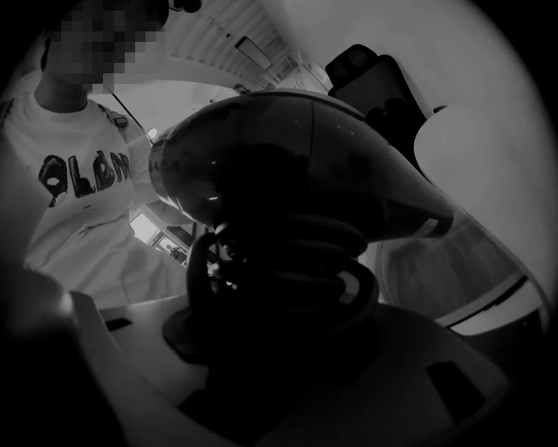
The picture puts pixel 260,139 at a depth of 7.2 centimeters.
